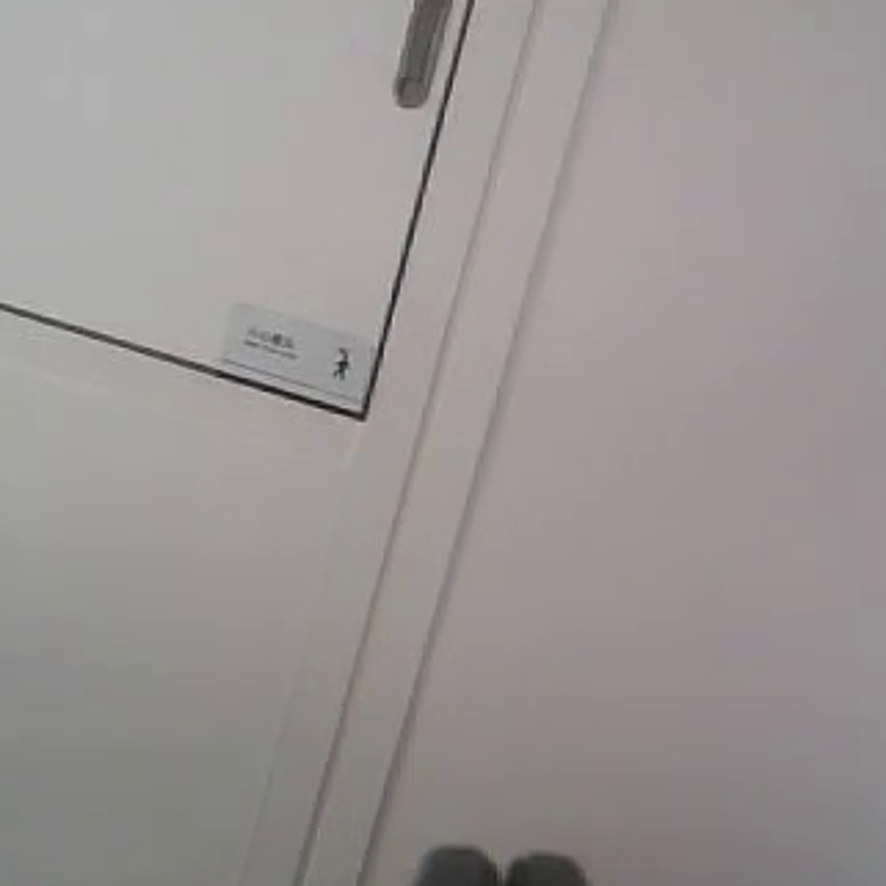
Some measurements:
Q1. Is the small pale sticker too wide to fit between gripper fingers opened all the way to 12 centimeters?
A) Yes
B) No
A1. B

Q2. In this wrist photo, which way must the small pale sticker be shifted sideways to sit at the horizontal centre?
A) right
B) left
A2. A

